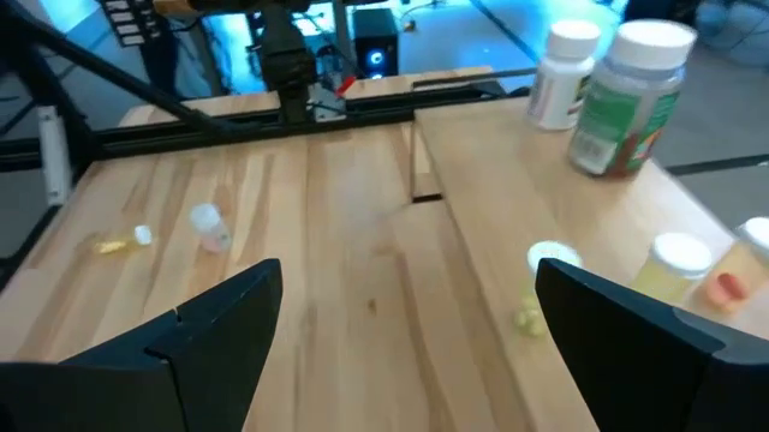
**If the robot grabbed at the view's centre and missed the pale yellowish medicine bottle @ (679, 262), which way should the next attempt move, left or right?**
Right

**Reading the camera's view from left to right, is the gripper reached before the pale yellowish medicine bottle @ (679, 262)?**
Yes

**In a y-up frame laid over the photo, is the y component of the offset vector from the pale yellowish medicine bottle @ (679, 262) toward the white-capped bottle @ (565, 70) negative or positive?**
Positive

